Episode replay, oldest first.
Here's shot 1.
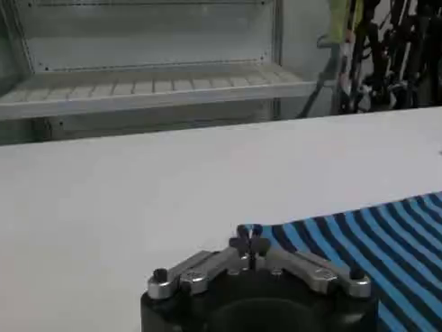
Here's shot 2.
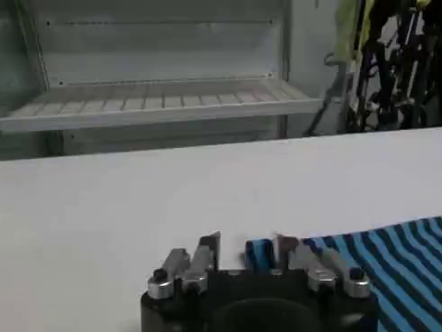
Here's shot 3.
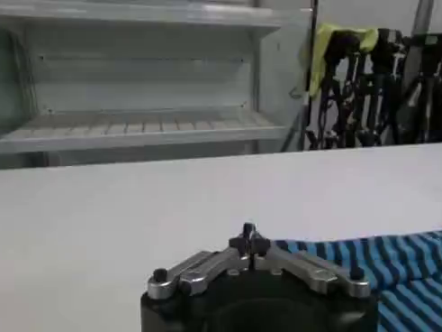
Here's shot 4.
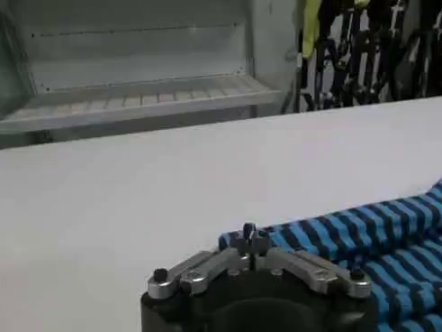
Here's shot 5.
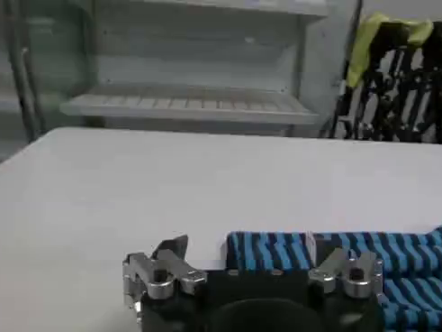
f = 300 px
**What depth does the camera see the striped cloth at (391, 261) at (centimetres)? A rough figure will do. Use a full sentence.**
The range from the camera to the striped cloth at (391, 261) is 28 cm.

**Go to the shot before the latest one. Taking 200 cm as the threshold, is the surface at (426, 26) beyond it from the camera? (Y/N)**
N

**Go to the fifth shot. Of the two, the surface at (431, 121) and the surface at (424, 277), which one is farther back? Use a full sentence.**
As for the surface at (431, 121) and the surface at (424, 277), the farther away is the surface at (431, 121).

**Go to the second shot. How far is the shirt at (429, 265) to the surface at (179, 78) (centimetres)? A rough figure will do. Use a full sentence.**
In the real scene, the shirt at (429, 265) and the surface at (179, 78) are separated by 107 cm, point to point.

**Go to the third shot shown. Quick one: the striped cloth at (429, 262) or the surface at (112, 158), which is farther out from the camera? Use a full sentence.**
Of the two, the surface at (112, 158) and the striped cloth at (429, 262), the farther is the surface at (112, 158).

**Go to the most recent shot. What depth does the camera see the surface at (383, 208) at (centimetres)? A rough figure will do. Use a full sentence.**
From where the picture was taken, the surface at (383, 208) is about 40 cm away.

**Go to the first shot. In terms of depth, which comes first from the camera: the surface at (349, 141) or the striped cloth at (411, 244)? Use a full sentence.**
In the comparison between the surface at (349, 141) and the striped cloth at (411, 244), the closer to the camera is the striped cloth at (411, 244).

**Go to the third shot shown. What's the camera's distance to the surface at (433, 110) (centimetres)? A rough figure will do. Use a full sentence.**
Looking through the camera, the surface at (433, 110) is about 136 cm away.

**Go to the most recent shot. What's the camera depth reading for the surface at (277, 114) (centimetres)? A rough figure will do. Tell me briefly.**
The surface at (277, 114) is at a depth of 106 cm.

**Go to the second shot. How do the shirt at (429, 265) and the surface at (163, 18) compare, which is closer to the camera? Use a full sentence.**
Of the shirt at (429, 265) and the surface at (163, 18), nearest the camera position is the shirt at (429, 265).

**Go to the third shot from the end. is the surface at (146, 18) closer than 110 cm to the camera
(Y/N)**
Y

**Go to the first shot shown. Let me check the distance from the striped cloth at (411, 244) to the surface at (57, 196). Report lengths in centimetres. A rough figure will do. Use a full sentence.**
The 3D distance between the striped cloth at (411, 244) and the surface at (57, 196) comes to 31 cm.

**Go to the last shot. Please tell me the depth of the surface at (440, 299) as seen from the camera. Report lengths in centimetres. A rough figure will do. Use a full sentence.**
Seen from the camera, the surface at (440, 299) lies at a depth of 26 cm.

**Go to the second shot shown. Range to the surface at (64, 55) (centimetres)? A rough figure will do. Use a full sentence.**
From the lens, the surface at (64, 55) is about 106 cm away.

